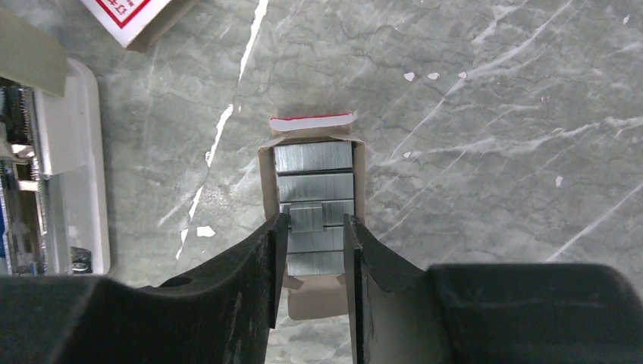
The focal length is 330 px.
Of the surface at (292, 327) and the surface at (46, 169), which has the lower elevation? The surface at (292, 327)
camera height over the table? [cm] 15.2cm
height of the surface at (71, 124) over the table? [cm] 1.6cm
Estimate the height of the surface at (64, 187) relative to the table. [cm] 1.9cm
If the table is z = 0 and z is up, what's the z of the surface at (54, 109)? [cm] 2.3cm
